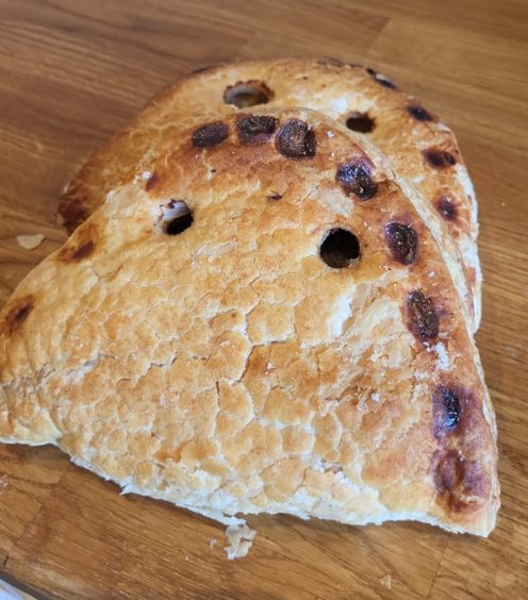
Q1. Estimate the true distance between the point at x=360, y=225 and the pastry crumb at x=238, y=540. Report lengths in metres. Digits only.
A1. 0.126

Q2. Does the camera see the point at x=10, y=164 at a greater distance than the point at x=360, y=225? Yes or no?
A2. yes

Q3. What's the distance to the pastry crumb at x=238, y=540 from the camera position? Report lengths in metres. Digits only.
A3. 0.384

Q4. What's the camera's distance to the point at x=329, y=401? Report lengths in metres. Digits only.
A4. 0.362

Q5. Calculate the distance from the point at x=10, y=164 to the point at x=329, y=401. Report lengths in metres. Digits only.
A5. 0.233

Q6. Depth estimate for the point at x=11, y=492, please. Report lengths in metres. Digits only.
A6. 0.399

